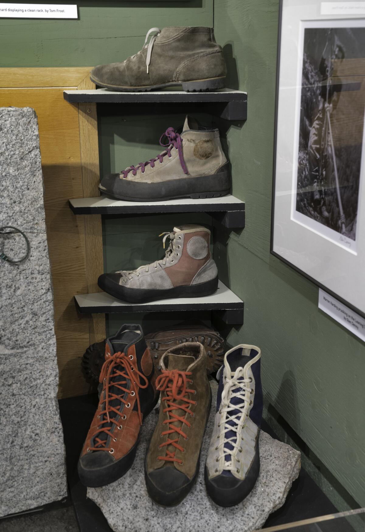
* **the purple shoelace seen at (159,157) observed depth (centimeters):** 161
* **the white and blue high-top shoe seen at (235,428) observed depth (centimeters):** 140
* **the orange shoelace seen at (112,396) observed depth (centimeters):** 147
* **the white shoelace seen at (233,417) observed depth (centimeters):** 141
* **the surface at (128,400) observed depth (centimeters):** 146
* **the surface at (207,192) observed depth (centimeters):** 164
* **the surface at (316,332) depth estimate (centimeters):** 140
